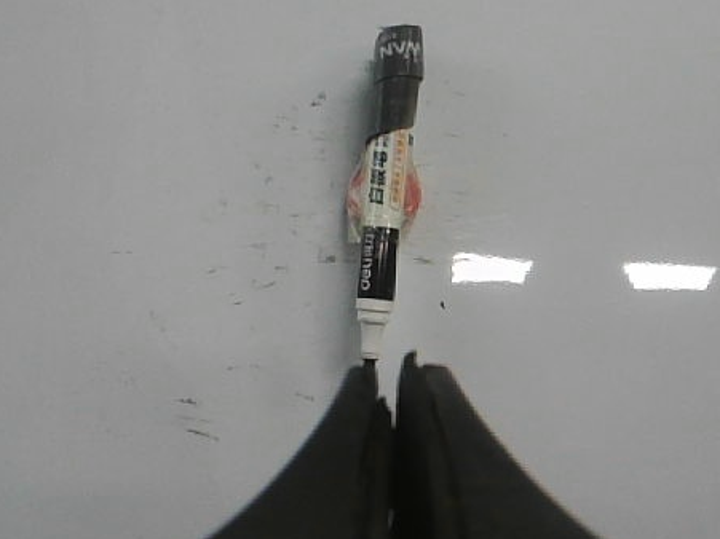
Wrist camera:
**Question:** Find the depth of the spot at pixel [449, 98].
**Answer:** 0.335m

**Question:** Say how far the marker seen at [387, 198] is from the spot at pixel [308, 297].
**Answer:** 0.057m

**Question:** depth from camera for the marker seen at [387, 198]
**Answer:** 0.305m

